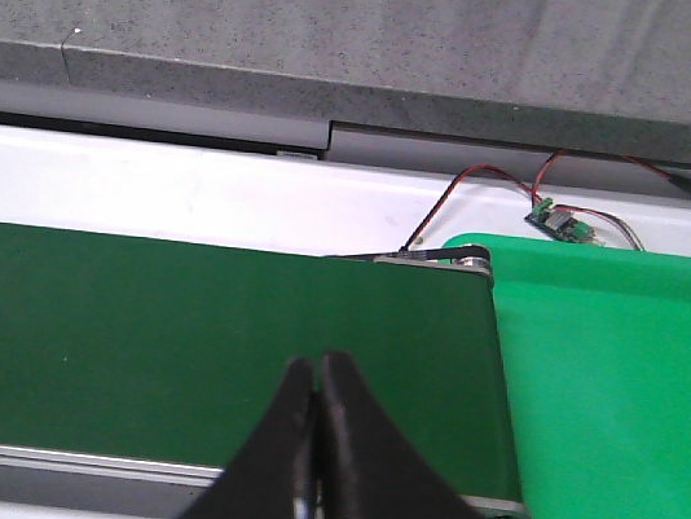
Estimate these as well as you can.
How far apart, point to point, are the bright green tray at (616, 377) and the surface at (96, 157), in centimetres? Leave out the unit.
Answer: 45.4
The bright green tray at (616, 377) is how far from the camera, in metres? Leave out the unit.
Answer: 0.455
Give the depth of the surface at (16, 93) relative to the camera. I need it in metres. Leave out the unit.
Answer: 0.555
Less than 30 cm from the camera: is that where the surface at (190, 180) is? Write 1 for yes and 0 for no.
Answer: 0
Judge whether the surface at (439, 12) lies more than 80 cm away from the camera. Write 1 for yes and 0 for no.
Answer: 0
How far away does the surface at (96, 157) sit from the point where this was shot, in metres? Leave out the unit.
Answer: 0.557
